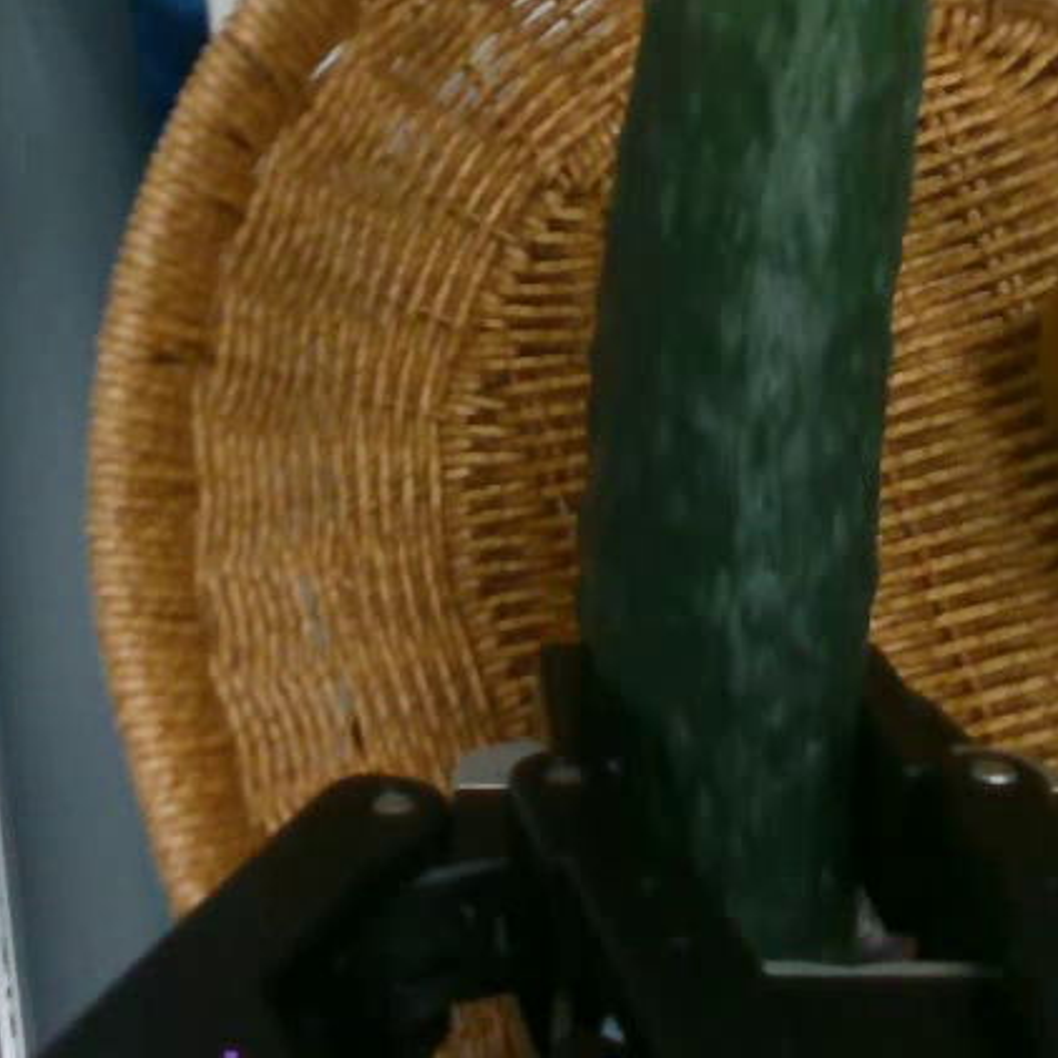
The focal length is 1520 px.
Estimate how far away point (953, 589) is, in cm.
29.0
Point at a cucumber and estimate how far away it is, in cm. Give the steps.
Location: (765, 159)
Edge pixels: (594, 384), (882, 407)
Apparent span = sqrt((882 - 594)**2 + (407 - 384)**2) = 289 px
Actual span ~ 2.9 cm
Distance from the camera = focal length * actual span / apparent span = 1520 * 2.9 / 289 = 15.3 cm
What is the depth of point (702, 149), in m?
0.14
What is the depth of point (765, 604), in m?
0.15
